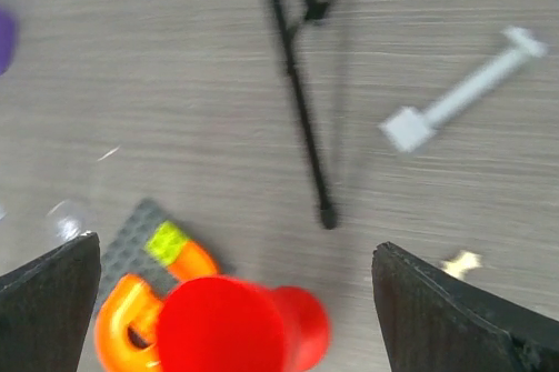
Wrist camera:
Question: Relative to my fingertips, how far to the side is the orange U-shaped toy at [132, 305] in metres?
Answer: 0.102 m to the left

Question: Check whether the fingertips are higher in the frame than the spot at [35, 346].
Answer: yes

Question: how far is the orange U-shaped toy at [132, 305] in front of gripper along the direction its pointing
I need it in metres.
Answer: 0.126 m

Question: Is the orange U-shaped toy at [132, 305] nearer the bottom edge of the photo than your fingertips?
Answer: yes

